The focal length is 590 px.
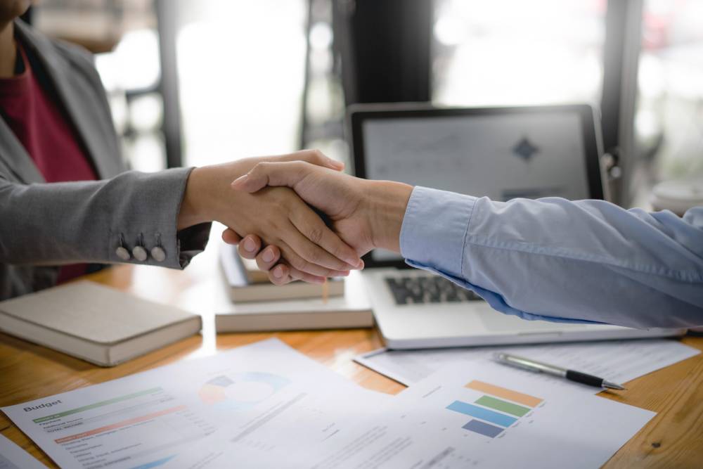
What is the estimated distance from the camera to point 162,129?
8.75 ft

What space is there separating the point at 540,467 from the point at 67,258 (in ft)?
2.67

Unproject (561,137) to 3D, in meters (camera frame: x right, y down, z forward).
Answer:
(0.48, -0.22, 1.33)

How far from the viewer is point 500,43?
2.09m

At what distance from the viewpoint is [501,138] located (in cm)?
131

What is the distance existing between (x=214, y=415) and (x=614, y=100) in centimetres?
164

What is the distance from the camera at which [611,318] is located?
791 millimetres

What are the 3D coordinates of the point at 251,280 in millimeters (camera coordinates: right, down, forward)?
(-180, 83, 1054)

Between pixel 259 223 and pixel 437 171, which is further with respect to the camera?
pixel 437 171

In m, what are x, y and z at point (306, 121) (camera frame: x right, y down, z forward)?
(-0.24, -0.61, 3.15)

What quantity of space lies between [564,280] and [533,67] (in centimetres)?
147

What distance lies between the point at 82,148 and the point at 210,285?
574 millimetres

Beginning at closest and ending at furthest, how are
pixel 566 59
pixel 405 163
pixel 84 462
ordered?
1. pixel 84 462
2. pixel 405 163
3. pixel 566 59

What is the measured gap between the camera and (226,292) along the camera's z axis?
1.11m

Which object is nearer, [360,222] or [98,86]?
[360,222]

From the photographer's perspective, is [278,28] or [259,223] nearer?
[259,223]

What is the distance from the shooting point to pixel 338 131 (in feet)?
11.1

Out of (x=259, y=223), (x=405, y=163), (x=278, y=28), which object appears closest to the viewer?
(x=259, y=223)

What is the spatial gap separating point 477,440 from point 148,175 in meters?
0.65

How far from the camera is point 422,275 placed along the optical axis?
1191 millimetres

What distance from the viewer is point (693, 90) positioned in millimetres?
2146

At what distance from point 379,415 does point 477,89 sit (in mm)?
1681

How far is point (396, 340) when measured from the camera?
92 cm
